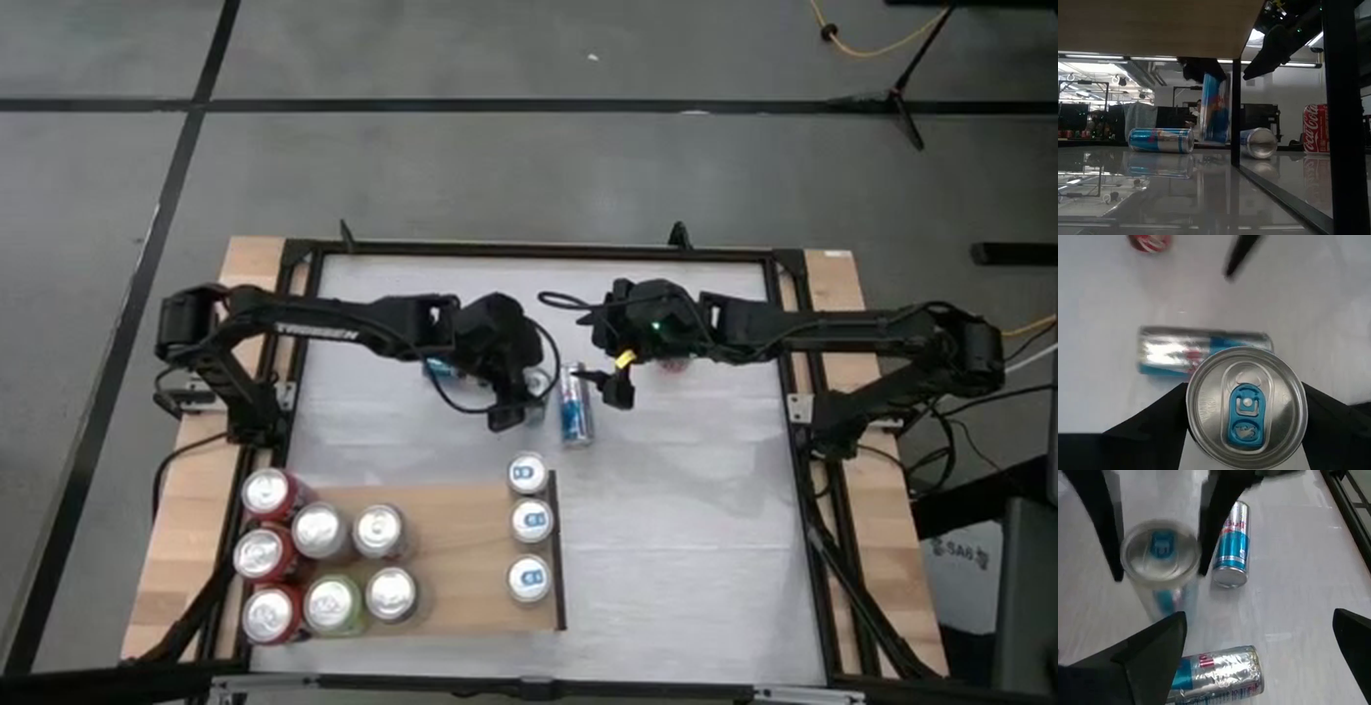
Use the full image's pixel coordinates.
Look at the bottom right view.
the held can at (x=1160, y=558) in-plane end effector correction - left by 6.1 cm, then up by 2.6 cm
